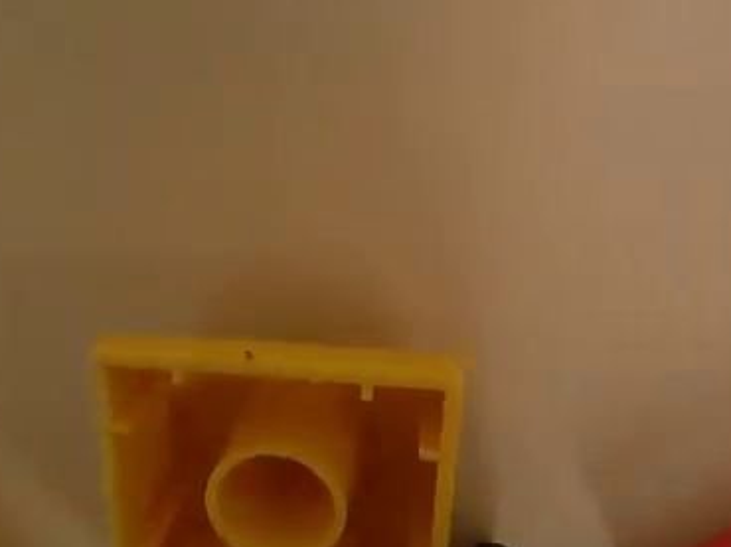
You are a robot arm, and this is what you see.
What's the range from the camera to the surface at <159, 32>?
8.1 cm from the camera.
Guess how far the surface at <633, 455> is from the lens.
About 9.3 cm from the camera.
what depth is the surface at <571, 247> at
The depth is 8.5 cm.
